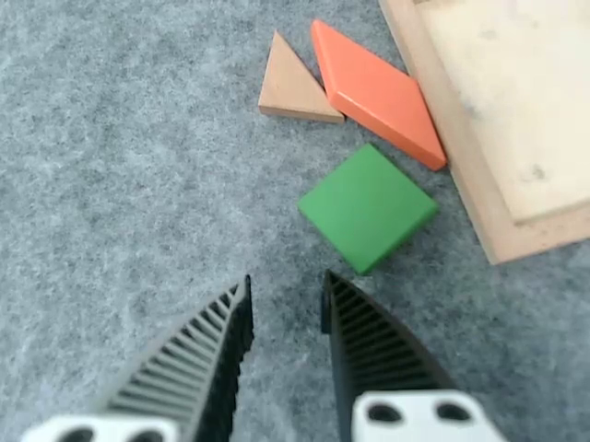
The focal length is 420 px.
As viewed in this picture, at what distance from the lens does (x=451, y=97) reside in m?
0.15

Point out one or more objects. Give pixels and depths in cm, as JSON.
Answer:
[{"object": "green square", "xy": [367, 208], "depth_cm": 13.6}, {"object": "tan triangle", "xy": [290, 87], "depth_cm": 15.5}]

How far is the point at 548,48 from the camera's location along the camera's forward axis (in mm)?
151

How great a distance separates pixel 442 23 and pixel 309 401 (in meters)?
0.14

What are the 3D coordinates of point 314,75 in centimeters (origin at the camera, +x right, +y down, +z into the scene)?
(1.2, -5.6, 16.7)

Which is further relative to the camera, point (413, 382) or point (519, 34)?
point (519, 34)

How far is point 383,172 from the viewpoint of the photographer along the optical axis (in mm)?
138

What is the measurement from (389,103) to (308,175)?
0.125 feet

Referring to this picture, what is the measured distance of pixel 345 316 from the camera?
0.11m

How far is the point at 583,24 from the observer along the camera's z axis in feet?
0.50

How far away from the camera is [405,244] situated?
0.477 feet

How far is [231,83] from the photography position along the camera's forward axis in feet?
0.56

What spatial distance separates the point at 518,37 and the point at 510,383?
0.12 meters

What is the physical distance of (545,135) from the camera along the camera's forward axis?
14.3 centimetres

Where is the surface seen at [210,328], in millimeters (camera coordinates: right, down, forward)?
(-18, 27, 101)

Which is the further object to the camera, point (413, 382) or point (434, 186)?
point (434, 186)

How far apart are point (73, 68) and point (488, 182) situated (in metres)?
0.17
